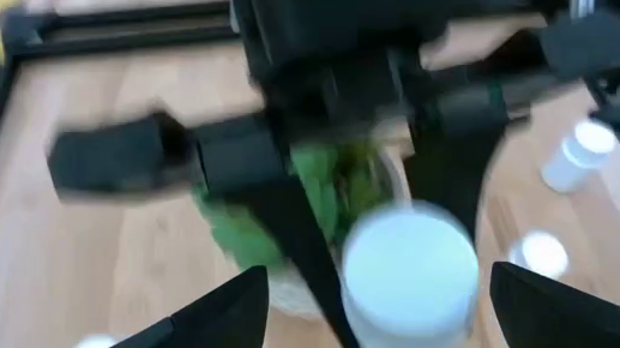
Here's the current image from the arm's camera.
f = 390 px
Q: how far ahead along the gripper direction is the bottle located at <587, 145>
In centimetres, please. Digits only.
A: 27.4
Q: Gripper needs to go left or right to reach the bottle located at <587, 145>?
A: right
